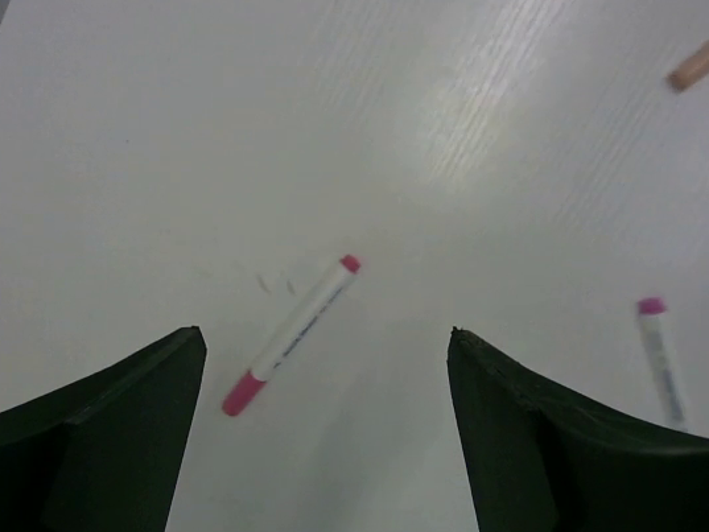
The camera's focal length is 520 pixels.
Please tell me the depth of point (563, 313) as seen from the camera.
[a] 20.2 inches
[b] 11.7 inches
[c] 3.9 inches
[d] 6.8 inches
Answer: b
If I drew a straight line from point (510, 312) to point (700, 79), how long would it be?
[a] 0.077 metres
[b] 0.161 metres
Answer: b
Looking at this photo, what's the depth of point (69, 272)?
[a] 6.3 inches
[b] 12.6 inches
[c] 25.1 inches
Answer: b
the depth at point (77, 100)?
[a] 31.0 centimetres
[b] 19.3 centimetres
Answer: a
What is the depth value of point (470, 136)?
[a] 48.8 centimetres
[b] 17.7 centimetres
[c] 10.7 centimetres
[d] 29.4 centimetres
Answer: d
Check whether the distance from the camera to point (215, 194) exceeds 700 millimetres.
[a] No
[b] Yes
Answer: a
